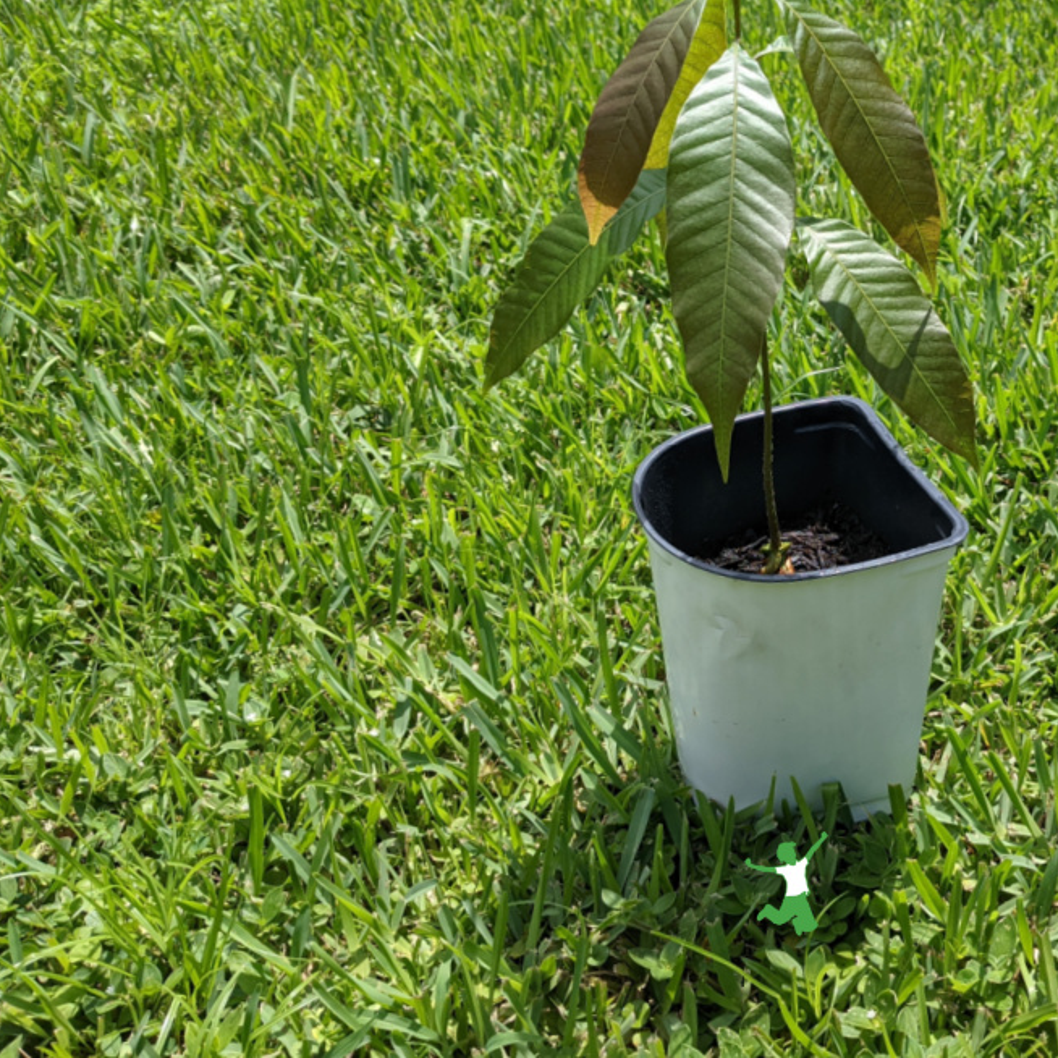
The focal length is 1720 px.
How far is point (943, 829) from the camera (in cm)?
90.0
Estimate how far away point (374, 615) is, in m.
1.069
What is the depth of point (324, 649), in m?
1.018
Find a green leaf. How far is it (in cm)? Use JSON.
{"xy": [728, 230], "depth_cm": 69.7}
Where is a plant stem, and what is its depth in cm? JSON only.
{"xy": [769, 411], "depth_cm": 85.3}
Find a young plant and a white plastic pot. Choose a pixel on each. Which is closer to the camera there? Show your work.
Young plant: at (751, 219), depth ≈ 69.9 cm
White plastic pot: at (803, 626), depth ≈ 81.7 cm
Compare the depths: 69.9 < 81.7
Closer to the camera: young plant
